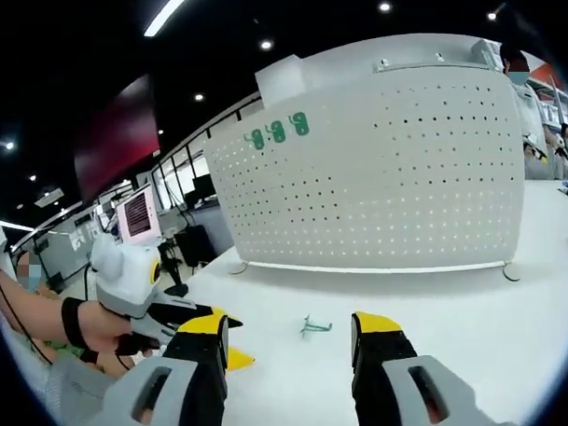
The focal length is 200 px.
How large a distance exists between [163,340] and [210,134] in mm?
4968

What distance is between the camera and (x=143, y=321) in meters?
0.135

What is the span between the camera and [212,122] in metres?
4.162

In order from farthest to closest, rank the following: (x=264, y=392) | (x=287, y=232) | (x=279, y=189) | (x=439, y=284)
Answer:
(x=287, y=232) > (x=279, y=189) > (x=439, y=284) > (x=264, y=392)

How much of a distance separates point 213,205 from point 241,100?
104.08 inches

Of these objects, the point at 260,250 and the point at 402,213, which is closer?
the point at 402,213

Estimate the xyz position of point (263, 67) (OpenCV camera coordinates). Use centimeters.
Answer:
(-37.0, -253.0, 272.5)

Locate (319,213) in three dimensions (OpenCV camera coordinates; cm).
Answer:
(7.0, 0.2, 38.4)

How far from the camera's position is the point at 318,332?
26.4cm

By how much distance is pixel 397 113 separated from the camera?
0.800 ft

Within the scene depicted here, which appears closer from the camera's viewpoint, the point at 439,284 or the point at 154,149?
the point at 439,284

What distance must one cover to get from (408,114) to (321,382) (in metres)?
0.402

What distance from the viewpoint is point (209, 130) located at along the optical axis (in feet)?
14.057

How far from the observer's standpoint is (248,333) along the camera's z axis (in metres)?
0.297

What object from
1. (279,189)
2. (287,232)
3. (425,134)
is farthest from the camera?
(287,232)

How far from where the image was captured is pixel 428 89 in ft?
0.651

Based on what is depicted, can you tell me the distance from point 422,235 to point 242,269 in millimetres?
459

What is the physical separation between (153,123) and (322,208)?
60.3cm

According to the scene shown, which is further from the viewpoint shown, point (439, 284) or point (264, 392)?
point (439, 284)

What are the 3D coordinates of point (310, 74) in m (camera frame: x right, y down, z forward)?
(0.367, -2.072, 2.380)

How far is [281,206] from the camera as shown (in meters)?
0.426

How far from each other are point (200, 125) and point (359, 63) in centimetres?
393.0

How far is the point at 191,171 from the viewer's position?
5033mm
